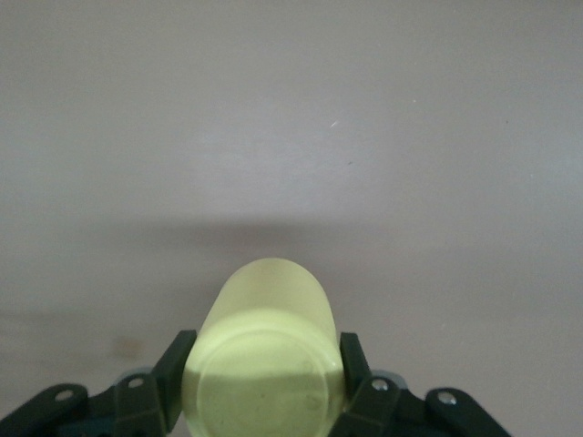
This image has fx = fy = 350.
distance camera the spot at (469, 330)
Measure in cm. 40.3
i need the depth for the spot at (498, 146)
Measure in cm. 38.7
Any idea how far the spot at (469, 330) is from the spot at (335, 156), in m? 0.252
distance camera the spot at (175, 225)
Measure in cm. 36.8
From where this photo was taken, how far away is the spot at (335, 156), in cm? 37.5
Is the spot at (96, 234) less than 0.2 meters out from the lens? no
